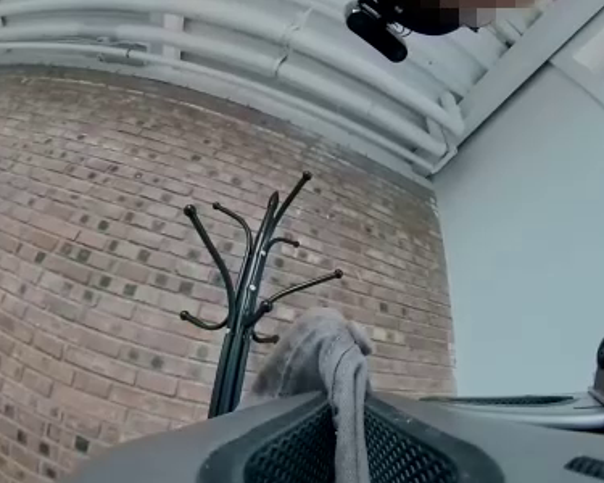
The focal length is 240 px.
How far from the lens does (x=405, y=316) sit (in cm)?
93.7

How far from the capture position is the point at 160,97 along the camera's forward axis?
3.831 ft

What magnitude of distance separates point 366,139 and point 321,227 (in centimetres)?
69.9

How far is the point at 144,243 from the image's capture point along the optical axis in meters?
0.768

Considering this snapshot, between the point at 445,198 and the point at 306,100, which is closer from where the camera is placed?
the point at 306,100

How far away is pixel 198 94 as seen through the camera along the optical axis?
126.7 centimetres

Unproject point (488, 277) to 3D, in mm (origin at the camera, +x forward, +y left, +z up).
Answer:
(921, -866, -150)

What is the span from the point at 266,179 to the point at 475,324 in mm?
1160

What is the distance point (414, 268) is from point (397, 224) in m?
0.255

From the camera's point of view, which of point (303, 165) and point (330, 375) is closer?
point (330, 375)

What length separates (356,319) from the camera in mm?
861

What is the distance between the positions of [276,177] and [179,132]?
1.663 feet

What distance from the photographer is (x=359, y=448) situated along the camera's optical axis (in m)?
0.070

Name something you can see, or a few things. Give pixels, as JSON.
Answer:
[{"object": "strand", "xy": [337, 366]}]

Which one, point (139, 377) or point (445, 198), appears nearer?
point (139, 377)

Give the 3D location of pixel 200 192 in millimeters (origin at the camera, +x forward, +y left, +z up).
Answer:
(941, 396, 195)

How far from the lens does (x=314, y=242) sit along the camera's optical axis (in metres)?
0.987

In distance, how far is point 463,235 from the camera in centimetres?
116.6
